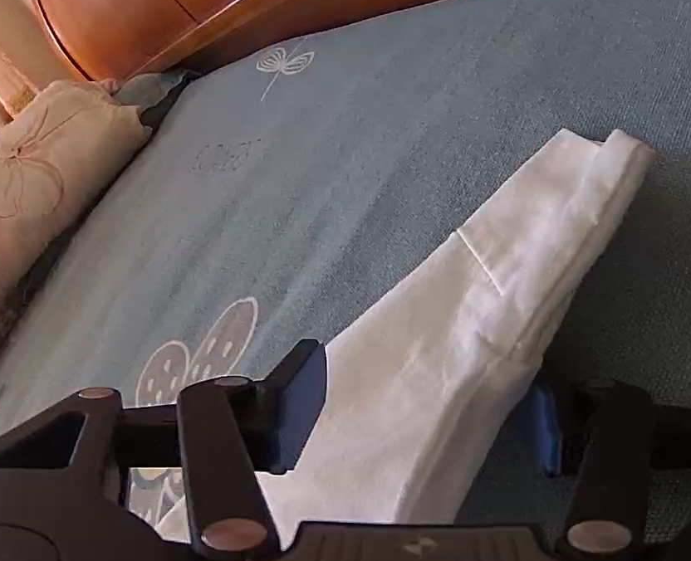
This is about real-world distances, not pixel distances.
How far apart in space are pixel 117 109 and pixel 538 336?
766mm

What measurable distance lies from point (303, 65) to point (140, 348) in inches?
9.13

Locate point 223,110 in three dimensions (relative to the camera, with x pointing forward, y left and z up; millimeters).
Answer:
(531, 111, 148)

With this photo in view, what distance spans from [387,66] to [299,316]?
157 mm

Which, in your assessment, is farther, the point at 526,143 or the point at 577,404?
the point at 526,143

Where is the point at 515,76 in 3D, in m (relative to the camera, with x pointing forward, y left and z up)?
(0.217, -0.063, 0.076)

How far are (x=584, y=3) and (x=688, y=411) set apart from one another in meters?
0.19

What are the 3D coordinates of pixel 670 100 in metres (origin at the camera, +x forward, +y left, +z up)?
(0.150, -0.090, 0.049)

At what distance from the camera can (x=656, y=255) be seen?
128mm

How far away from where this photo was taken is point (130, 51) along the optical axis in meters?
0.95

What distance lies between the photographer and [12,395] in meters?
0.53

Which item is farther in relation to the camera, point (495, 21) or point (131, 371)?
point (131, 371)

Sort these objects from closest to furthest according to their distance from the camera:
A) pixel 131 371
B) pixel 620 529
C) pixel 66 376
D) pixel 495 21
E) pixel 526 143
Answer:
pixel 620 529
pixel 526 143
pixel 495 21
pixel 131 371
pixel 66 376

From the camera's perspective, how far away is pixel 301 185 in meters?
0.30

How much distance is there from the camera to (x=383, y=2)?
39.7 centimetres

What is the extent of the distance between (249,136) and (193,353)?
192 mm

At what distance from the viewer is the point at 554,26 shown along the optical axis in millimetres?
217

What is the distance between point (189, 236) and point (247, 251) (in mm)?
100

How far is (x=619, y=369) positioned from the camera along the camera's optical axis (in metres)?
0.12

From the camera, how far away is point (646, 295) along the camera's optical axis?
0.410 ft

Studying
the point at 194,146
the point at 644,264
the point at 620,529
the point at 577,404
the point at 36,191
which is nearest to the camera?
the point at 620,529

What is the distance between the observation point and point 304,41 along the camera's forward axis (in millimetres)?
477

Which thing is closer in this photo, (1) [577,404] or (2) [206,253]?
(1) [577,404]
